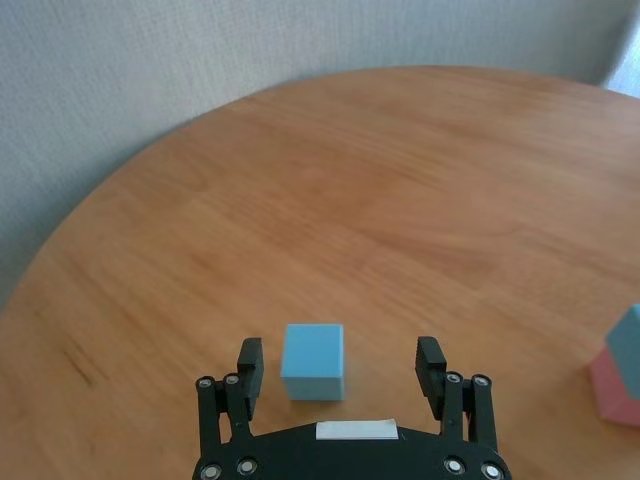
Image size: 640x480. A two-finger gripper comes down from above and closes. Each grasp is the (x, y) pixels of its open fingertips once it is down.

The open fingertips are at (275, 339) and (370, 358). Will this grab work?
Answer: Yes

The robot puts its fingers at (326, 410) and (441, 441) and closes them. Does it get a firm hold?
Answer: No

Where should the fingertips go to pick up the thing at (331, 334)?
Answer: [[271, 368], [365, 371]]

